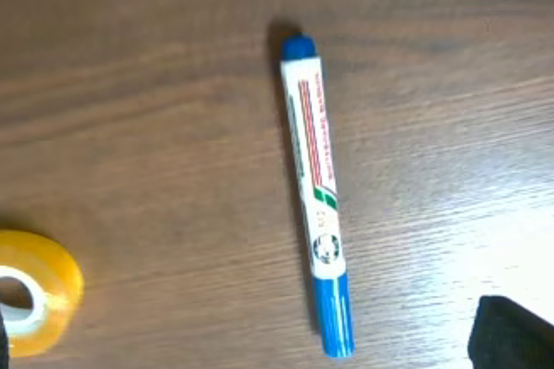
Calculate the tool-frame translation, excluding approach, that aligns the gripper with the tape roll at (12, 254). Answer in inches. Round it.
4 inches left; 3 inches down
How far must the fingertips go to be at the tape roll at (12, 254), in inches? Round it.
roughly 7 inches
